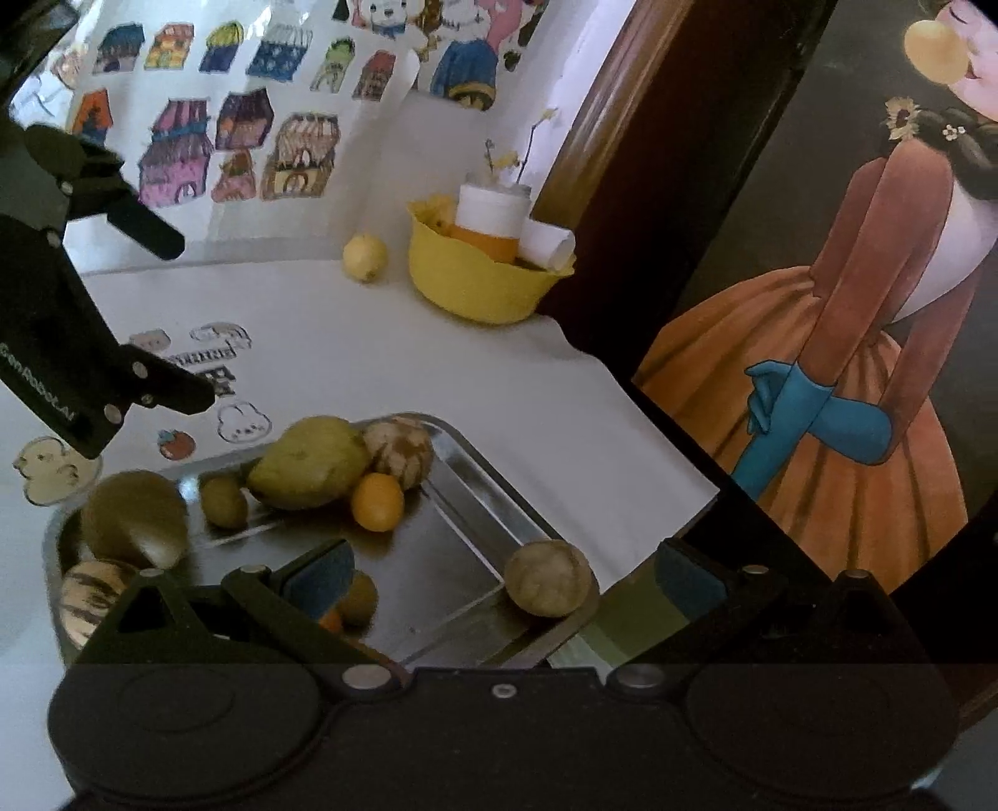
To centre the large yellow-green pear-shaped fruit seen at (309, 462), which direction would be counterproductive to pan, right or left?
right
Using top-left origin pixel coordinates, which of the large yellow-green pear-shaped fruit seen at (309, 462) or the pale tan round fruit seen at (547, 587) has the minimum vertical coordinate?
the large yellow-green pear-shaped fruit
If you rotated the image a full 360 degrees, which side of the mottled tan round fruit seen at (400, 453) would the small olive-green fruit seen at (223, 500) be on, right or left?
left
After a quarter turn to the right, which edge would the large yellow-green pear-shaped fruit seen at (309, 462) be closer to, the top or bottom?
top
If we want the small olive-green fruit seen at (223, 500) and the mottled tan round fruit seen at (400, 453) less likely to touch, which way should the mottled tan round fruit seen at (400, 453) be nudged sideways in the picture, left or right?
right
